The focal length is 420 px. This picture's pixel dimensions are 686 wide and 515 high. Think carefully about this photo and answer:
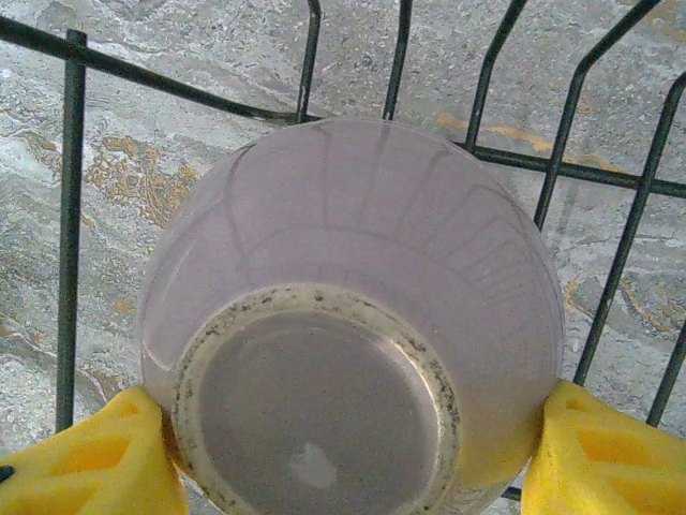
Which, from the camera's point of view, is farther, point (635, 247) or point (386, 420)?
point (635, 247)

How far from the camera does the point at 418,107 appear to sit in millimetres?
144

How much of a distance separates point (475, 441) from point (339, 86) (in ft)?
0.394

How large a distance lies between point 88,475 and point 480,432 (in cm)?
6.1

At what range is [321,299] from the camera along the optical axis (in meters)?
0.067

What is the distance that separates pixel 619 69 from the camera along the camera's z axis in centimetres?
13.3

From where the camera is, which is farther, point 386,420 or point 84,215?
point 84,215

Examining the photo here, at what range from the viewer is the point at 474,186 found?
0.264 ft

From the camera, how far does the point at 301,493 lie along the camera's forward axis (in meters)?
0.077

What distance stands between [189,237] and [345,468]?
0.051 meters

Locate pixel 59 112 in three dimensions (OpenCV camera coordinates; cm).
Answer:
(-11.1, -5.7, 16.1)

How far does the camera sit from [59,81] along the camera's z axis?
15.8cm

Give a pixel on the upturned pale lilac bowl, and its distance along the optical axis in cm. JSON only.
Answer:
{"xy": [354, 268], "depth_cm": 6.8}

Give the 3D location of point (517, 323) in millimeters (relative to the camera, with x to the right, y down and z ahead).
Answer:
(31, 12, 76)

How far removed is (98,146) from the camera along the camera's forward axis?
162 millimetres

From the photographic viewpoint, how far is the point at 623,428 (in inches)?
2.75

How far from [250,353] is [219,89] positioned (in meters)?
0.116

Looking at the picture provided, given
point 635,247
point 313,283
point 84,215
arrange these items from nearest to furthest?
point 313,283 < point 635,247 < point 84,215
